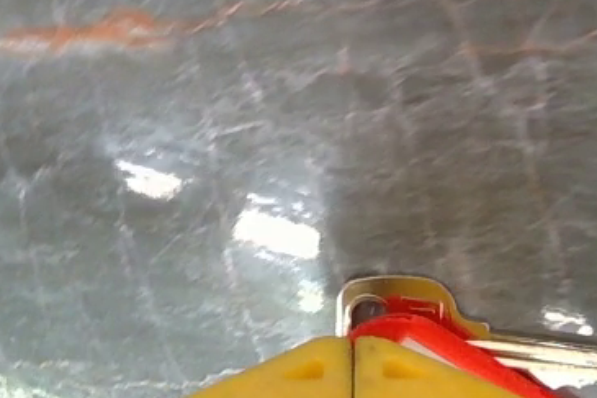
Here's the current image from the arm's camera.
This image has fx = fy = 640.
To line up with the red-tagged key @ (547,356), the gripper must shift right.
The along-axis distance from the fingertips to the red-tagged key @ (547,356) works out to 0.8 centimetres.
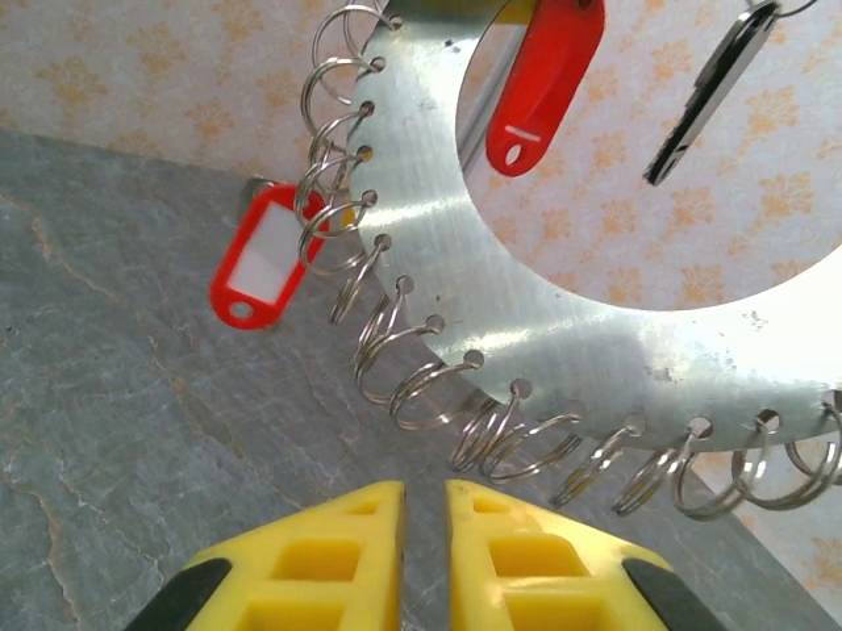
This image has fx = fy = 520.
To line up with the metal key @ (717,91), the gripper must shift right.
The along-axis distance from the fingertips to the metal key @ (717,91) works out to 6.4 centimetres.
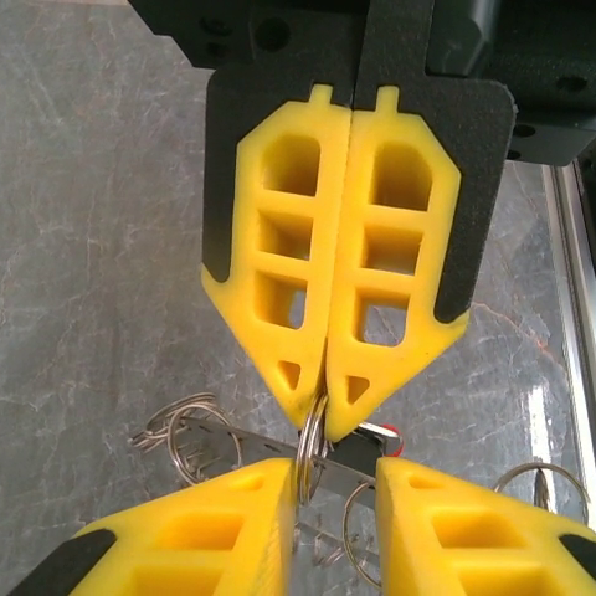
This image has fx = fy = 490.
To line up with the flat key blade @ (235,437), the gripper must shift left.
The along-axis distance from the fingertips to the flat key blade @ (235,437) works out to 14.8 centimetres.
